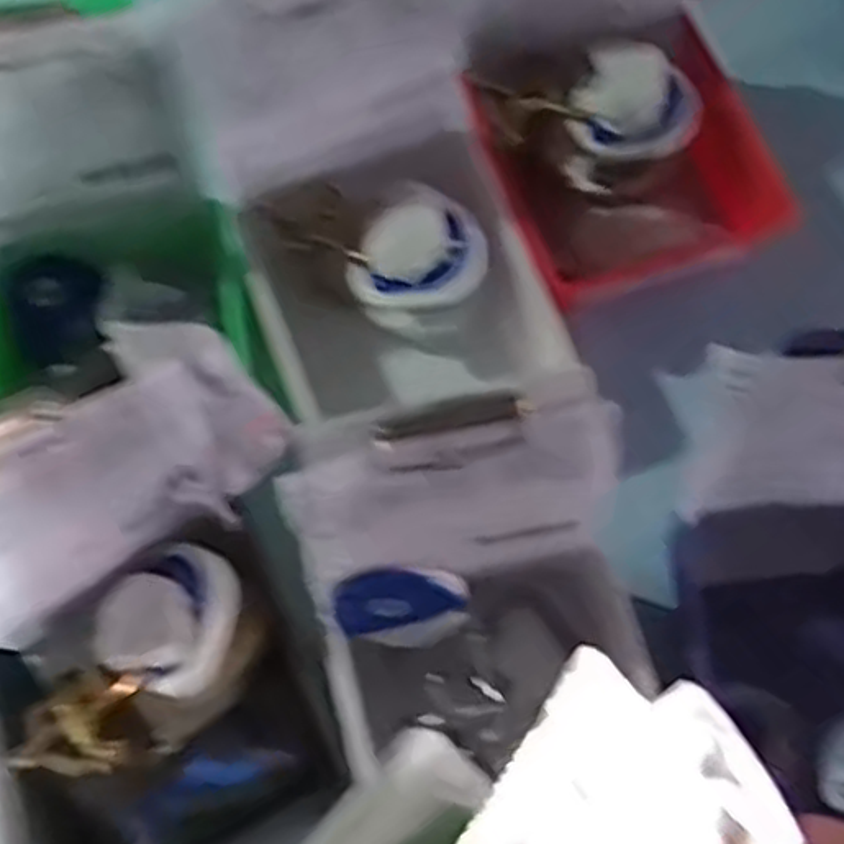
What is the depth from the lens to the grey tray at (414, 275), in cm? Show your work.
Edge pixels: (268, 345), (529, 258)
Actual size across the line of sight ~ 16.2 cm
Apparent size = sqrt((529 - 268)**2 + (345 - 258)**2) = 275 px
Focal length ~ 990 px
Depth = focal length * actual size / apparent size = 990 * 16.2 / 275 = 58.3 cm
